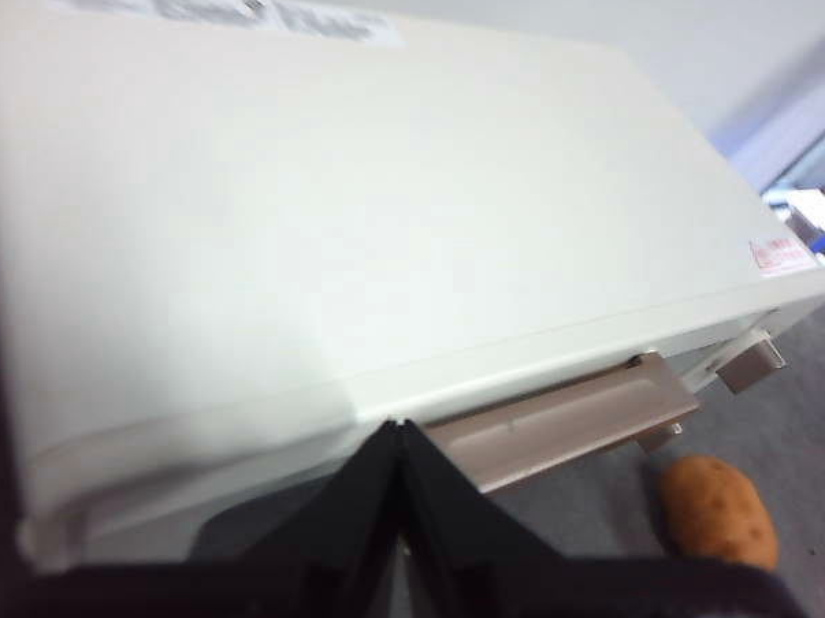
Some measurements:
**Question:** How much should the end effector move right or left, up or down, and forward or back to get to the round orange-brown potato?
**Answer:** Right by 8.1 inches; down by 7.5 inches; forward by 9.1 inches.

